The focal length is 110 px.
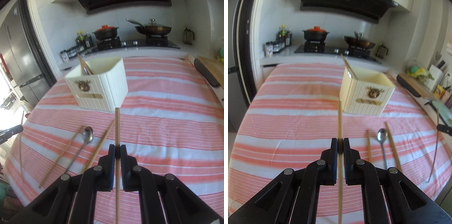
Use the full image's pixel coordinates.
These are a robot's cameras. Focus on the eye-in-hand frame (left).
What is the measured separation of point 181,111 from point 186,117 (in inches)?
1.02

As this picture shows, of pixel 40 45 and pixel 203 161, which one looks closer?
pixel 203 161

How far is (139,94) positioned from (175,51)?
0.478 meters

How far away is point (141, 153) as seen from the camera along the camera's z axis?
0.685 ft

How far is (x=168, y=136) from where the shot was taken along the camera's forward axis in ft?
0.718

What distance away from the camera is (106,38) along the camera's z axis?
783 millimetres

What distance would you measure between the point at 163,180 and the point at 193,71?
57.2 cm

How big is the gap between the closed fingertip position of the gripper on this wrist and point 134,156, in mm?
105

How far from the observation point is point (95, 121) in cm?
30.5

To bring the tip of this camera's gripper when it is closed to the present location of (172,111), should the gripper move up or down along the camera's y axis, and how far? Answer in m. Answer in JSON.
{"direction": "up", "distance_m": 0.049}

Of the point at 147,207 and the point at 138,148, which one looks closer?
the point at 147,207

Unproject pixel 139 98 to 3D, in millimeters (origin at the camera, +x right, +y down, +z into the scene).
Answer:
(88, -44, 326)

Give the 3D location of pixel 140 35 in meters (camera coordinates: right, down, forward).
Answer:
(0.296, -0.852, 0.923)

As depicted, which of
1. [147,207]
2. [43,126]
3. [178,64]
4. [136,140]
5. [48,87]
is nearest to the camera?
[147,207]

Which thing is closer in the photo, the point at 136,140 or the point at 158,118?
the point at 136,140

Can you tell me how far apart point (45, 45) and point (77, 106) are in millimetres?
724

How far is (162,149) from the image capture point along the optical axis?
20.0cm

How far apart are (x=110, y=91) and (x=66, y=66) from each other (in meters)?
0.744

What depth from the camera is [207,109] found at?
0.758ft

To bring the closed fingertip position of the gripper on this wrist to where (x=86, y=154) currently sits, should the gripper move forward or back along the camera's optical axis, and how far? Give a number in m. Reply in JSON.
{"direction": "forward", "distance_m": 0.111}

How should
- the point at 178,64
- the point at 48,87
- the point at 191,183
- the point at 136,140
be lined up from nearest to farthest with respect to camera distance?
the point at 191,183 < the point at 136,140 < the point at 178,64 < the point at 48,87

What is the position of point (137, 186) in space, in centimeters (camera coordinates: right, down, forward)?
(1.8, 5.4, 6.2)

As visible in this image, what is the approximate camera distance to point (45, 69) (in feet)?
2.511

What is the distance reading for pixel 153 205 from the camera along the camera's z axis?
0.037m

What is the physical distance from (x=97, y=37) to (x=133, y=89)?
77.8 cm

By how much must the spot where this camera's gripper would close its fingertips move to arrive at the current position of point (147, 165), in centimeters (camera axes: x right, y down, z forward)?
(6.5, 6.3, 6.0)

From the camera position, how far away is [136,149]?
219mm
